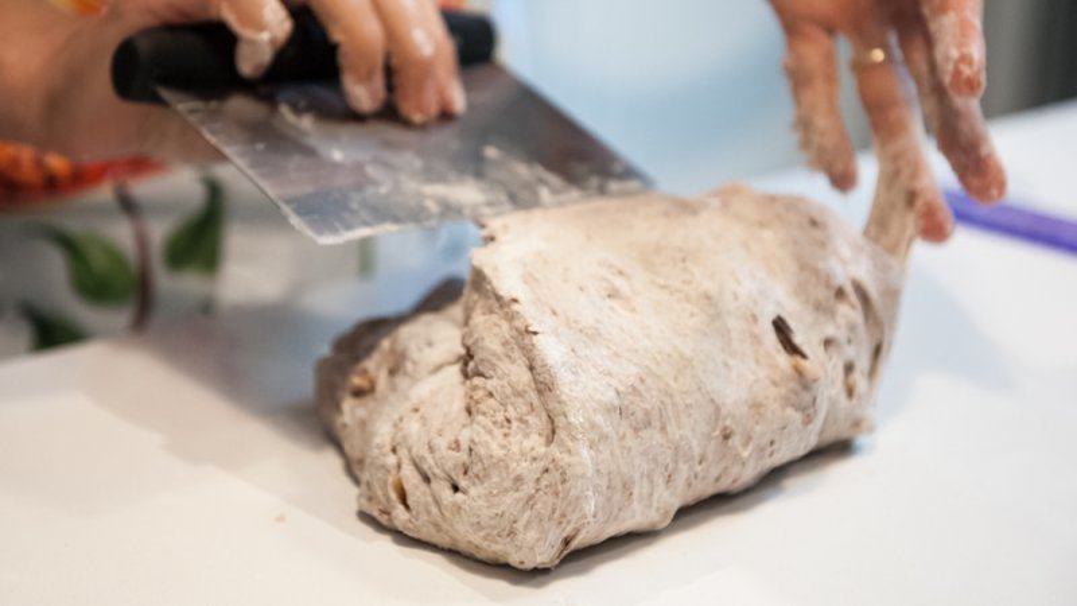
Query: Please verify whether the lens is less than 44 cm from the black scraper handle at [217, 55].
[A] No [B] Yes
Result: A
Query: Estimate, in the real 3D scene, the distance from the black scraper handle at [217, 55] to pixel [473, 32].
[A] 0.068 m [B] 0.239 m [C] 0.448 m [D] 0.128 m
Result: D
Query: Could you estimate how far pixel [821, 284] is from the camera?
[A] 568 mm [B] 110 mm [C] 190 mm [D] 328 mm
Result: A
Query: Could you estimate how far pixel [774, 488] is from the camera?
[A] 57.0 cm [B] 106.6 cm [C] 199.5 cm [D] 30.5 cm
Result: A
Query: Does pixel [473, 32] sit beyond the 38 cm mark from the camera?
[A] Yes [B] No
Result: A
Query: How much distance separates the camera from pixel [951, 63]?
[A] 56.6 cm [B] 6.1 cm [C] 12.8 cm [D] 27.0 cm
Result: A
